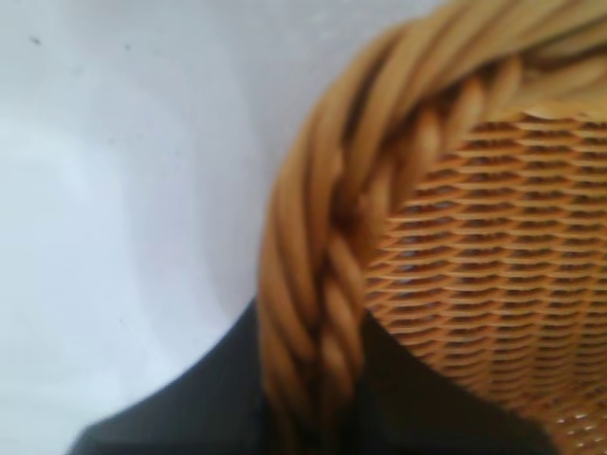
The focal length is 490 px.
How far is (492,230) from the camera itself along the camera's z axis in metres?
0.176

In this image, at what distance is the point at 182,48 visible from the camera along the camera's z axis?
0.141 m

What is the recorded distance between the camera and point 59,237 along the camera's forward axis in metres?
0.149

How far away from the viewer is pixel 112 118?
0.142 m

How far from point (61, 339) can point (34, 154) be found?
0.201 ft

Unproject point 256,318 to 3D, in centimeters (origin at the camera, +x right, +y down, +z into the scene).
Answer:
(-1.1, 2.1, 9.8)

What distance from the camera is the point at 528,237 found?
181mm

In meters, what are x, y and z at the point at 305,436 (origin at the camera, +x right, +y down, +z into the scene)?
(-0.001, 0.043, 0.095)

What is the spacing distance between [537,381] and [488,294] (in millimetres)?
56

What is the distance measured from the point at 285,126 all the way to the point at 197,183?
0.109ft

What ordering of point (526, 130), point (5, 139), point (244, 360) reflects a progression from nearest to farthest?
point (244, 360) < point (5, 139) < point (526, 130)

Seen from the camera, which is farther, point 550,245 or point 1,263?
point 550,245

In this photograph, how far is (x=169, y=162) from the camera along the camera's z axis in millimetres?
151

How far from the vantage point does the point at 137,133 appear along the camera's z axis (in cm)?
14.6

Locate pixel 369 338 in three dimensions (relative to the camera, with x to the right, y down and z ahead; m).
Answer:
(0.011, 0.023, 0.090)

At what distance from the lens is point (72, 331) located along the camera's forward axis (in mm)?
161

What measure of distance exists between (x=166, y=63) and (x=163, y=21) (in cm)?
1.1

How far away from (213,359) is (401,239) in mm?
101

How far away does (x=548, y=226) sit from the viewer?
181 millimetres

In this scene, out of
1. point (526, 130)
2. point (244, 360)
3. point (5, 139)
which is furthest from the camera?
point (526, 130)

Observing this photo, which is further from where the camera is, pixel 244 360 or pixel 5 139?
pixel 5 139

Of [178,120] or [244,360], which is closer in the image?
[244,360]

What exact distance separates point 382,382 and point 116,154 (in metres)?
0.109
